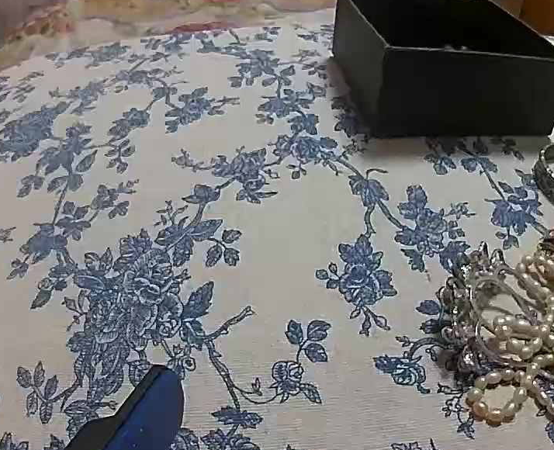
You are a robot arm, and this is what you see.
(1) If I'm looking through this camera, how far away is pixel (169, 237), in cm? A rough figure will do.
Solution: 21
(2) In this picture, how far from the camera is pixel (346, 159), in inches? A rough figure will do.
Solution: 10
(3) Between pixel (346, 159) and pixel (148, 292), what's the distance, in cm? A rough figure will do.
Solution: 13
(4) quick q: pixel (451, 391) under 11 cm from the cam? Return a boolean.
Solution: False
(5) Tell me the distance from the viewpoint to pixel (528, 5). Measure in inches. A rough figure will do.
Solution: 65
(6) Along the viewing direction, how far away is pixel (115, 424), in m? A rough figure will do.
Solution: 0.09
